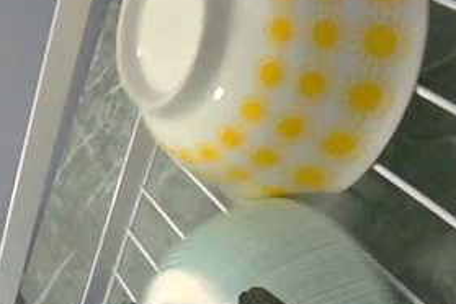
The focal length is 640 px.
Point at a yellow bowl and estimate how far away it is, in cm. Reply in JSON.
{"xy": [272, 23], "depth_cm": 18.4}
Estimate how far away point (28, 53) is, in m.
0.487
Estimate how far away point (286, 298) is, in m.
0.186
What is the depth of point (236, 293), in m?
0.193
